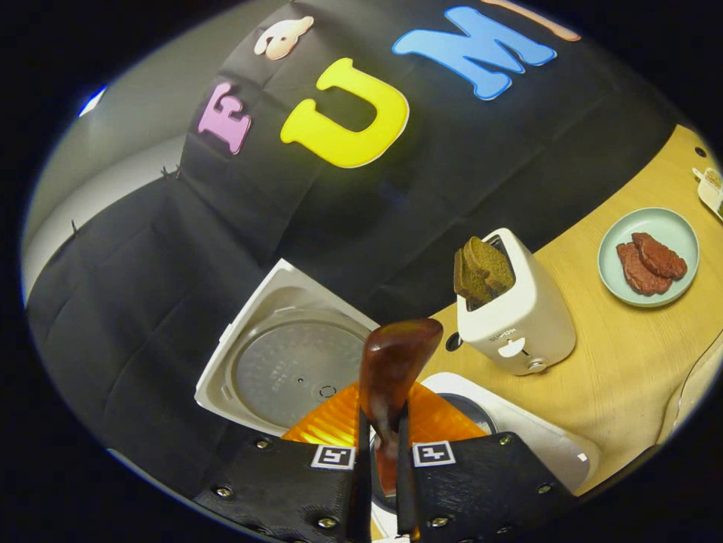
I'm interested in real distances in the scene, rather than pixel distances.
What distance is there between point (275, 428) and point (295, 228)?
0.620 meters

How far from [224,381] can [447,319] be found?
20.90 inches

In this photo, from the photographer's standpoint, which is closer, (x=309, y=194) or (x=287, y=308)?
(x=287, y=308)

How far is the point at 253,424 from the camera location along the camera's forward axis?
0.226 m

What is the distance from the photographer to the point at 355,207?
2.024ft

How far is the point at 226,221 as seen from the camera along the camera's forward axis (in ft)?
2.693

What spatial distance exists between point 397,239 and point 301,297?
433mm

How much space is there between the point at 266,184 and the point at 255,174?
0.058 meters

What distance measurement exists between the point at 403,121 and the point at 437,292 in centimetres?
52.9

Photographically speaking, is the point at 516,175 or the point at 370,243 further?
the point at 370,243

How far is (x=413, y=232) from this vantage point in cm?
60.1

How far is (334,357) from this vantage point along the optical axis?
0.861 ft

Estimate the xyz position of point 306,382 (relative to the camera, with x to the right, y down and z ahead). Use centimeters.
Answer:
(-6.7, 14.8, 25.5)

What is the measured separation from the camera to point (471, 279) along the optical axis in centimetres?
32.6

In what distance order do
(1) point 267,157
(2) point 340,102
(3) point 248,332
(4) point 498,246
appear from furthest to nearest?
(1) point 267,157
(2) point 340,102
(4) point 498,246
(3) point 248,332

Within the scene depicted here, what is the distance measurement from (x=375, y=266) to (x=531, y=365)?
51.6cm

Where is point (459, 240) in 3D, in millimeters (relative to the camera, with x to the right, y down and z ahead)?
(243, -90, 568)

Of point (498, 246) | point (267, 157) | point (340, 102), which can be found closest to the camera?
point (498, 246)

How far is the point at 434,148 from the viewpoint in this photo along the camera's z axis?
45.8 centimetres

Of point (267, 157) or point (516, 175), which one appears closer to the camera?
point (516, 175)

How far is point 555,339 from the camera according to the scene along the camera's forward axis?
0.225m

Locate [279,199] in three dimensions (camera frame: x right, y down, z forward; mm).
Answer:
(-254, -248, 683)

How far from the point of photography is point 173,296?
71.0cm
